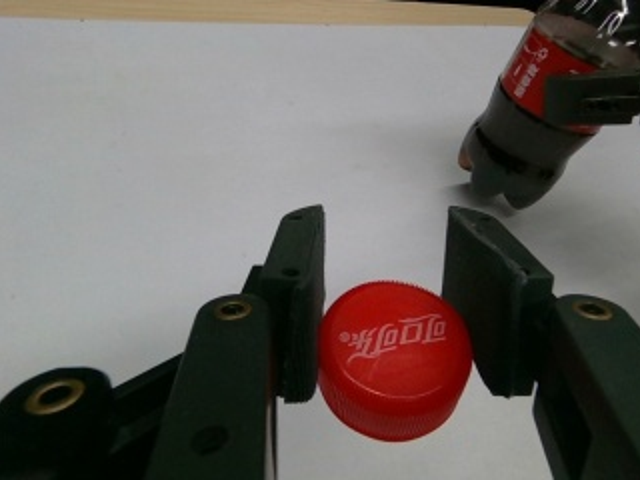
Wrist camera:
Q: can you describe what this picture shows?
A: a black robot gripper has a red bottle cap between its fingers over a white surface, while a cola bottle is tilted at the upper right with another dark gripper part next to it.
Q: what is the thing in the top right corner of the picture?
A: it's a bottle of dark soda with a red label, tilted at an angle.
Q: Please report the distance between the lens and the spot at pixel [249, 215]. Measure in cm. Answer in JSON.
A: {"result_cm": 24.6}
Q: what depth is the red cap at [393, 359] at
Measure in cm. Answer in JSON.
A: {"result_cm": 8.3}
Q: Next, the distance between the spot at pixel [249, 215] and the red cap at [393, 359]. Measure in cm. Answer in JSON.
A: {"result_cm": 17.5}
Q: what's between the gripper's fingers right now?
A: a red plastic bottle cap with white writing on it is between the fingers.
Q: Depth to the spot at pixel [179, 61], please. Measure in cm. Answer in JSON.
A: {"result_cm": 31.3}
